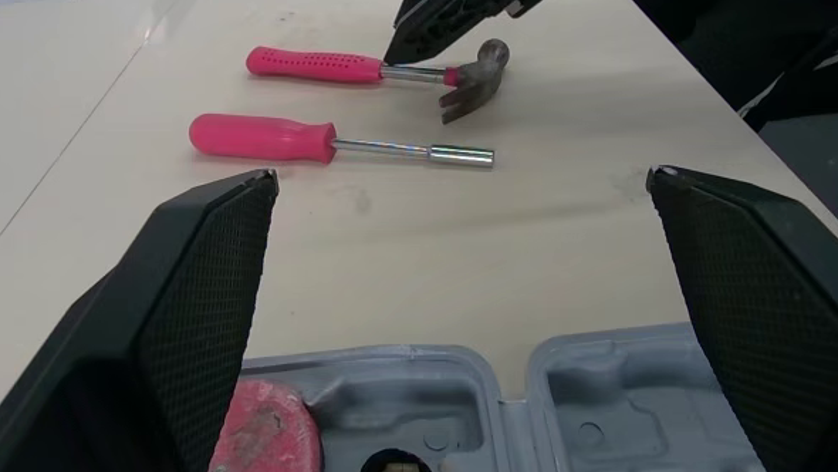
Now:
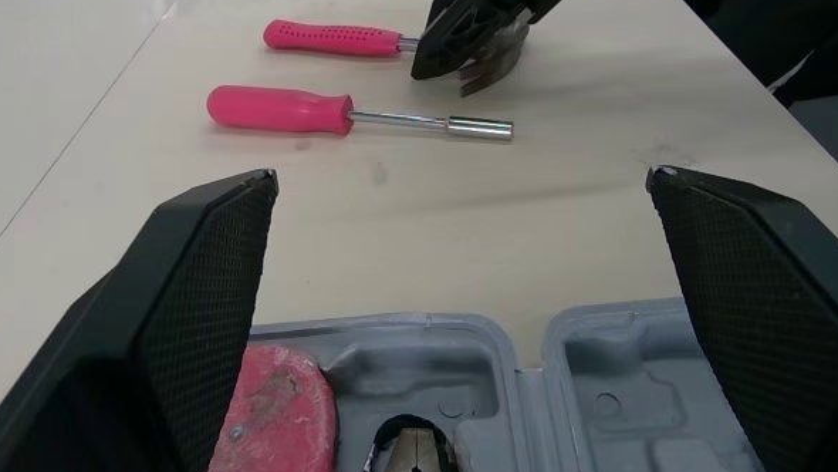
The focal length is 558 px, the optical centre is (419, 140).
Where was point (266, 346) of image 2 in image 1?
[250, 381]
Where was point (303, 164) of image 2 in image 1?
[286, 193]
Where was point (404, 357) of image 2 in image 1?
[388, 390]
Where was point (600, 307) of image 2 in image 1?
[581, 336]
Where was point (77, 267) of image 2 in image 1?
[55, 301]
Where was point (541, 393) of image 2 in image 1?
[525, 424]
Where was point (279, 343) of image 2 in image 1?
[263, 378]
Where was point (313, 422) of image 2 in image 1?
[297, 460]
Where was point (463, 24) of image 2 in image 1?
moved
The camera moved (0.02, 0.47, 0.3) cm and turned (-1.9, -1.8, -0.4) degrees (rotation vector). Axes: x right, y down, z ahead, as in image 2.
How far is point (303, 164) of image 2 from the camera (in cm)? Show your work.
Same point in image 1: (286, 193)
Lens distortion: small
With the camera's turn undone = (286, 193) rotated by (1.9, 1.8, 0.4) degrees = (304, 173)
Parallax in y = 173 − 164 = 9 px, too small to triangulate
Estimated depth ≈ 28.9 cm
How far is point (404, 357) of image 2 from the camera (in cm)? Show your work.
Same point in image 1: (388, 390)
Lens distortion: small
With the camera's turn undone = (388, 390) rotated by (1.9, 1.8, 0.4) degrees = (404, 368)
Parallax in y = 368 − 357 = 11 px
Pixels from centre = 368 − 140 = 228 px
Depth = (focal length × move down − pixels from centre × move ahead) ÷ parallax = (558 × 0.47 − 228 × 0.3) ÷ 11 = (262.26 − 68.4) ÷ 11 = 193.86 ÷ 11 = 17.6 cm
